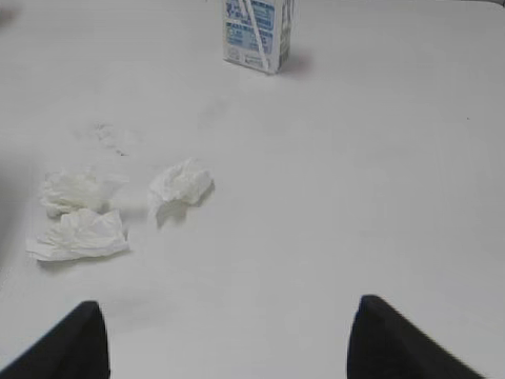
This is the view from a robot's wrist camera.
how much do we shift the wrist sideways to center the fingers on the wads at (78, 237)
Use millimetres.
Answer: Maybe 105 millimeters left.
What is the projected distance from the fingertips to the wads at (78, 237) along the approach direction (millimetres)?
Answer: Roughly 240 millimeters.
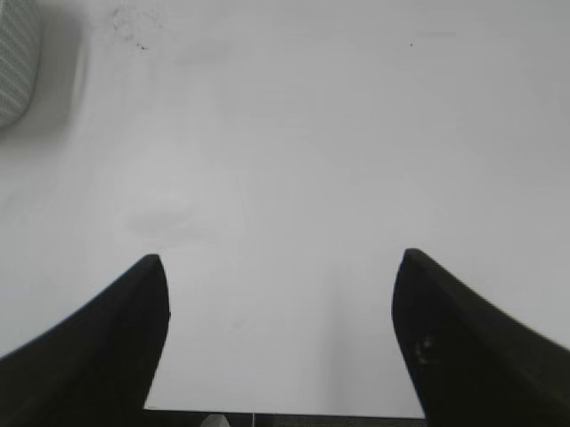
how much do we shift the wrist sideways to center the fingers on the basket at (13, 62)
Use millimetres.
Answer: Maybe 201 millimeters left.
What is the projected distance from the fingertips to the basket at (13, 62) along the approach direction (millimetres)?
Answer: Roughly 256 millimeters.
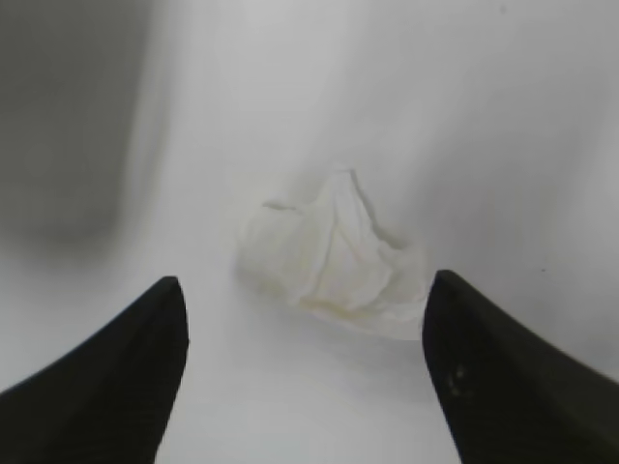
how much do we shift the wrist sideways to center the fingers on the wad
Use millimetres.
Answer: Maybe 11 millimeters right.
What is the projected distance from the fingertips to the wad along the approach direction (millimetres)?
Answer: Roughly 44 millimeters.
